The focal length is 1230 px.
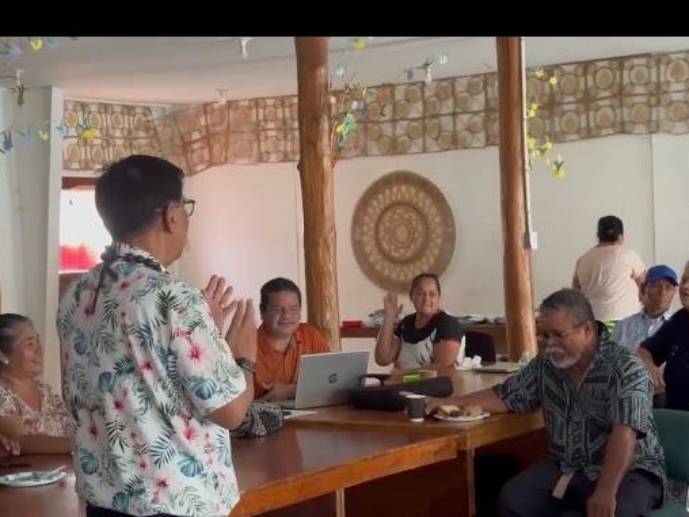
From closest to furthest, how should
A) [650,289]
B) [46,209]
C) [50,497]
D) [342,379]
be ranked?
[50,497], [342,379], [650,289], [46,209]

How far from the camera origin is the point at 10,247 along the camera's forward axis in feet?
29.7

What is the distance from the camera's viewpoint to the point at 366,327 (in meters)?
9.28

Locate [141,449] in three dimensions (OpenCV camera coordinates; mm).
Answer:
(-431, 407, 2609)

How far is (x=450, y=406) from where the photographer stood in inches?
178

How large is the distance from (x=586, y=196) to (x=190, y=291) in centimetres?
678

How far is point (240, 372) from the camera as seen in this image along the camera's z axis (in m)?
2.64

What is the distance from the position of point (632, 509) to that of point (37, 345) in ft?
7.23

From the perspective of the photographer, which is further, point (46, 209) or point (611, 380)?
point (46, 209)

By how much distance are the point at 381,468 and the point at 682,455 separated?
1133mm

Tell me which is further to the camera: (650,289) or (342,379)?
(650,289)

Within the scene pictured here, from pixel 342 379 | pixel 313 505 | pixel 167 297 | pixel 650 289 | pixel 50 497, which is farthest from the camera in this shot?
pixel 650 289

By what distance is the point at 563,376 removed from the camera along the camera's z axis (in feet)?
14.5

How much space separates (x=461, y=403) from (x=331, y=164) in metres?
2.58

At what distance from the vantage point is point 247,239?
1110cm

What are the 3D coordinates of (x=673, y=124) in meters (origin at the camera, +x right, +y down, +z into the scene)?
(2.28, -0.93, 8.54)

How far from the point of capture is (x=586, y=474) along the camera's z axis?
4306 millimetres

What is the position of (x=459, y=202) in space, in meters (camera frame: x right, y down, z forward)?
(0.90, -0.44, 9.64)

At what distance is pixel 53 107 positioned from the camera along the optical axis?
913 centimetres

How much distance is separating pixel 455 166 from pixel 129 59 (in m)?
2.82

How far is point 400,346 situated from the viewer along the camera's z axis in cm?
652

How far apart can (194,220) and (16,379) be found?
712 centimetres

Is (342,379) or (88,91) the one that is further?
(88,91)
